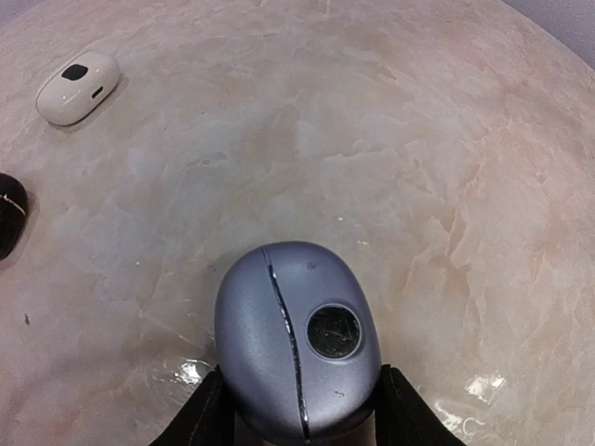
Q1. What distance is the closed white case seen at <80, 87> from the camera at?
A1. 13.9 cm

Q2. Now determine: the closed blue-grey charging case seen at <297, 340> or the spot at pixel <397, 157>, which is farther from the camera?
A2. The spot at pixel <397, 157>

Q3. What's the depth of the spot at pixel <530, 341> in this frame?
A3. 11.1 cm

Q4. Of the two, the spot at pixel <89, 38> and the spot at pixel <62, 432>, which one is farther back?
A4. The spot at pixel <89, 38>

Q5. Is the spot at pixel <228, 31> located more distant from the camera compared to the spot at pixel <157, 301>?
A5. Yes

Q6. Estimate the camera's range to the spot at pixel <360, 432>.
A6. 9.4 cm

